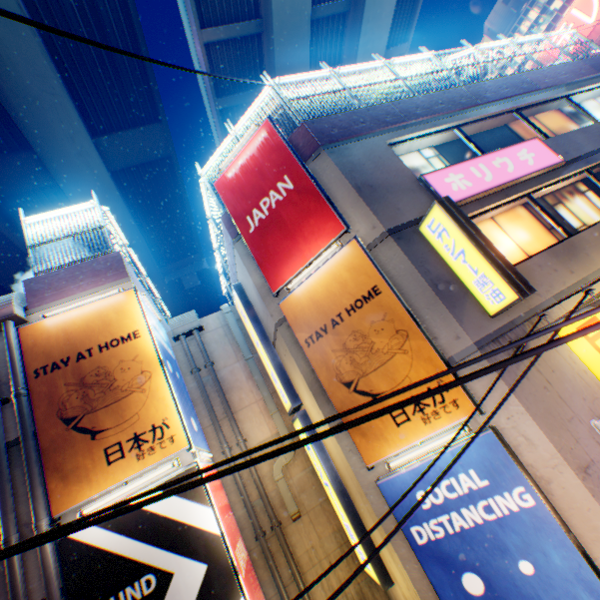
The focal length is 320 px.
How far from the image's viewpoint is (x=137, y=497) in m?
2.48

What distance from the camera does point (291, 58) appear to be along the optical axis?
684 inches

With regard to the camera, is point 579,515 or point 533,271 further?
point 533,271

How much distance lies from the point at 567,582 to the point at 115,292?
1083 cm

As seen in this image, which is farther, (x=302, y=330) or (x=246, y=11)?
(x=246, y=11)

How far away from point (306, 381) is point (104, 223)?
7755 millimetres

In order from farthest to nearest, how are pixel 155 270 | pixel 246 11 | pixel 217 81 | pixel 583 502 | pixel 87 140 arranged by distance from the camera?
pixel 155 270 → pixel 217 81 → pixel 87 140 → pixel 246 11 → pixel 583 502

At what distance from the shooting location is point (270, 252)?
28.5 ft

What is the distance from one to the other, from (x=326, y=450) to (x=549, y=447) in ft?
17.4

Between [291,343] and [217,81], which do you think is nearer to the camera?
[291,343]

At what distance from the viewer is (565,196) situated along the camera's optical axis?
9.40m

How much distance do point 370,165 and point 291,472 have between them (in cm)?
948

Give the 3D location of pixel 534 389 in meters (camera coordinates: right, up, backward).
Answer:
(4.32, -1.65, -5.79)

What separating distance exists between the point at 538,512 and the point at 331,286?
18.2 feet

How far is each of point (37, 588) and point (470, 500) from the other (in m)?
7.97

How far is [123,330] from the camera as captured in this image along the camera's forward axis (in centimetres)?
803

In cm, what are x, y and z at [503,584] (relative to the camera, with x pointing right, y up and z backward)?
(350, -487, -544)

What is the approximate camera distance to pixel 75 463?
667 cm

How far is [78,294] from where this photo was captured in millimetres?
8552

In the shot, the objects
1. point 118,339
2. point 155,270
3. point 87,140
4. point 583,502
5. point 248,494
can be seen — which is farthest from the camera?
point 155,270

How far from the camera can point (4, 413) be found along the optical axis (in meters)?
7.12

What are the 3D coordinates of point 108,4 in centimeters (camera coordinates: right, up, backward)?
(-866, 1340, -1454)

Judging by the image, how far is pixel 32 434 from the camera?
22.1ft
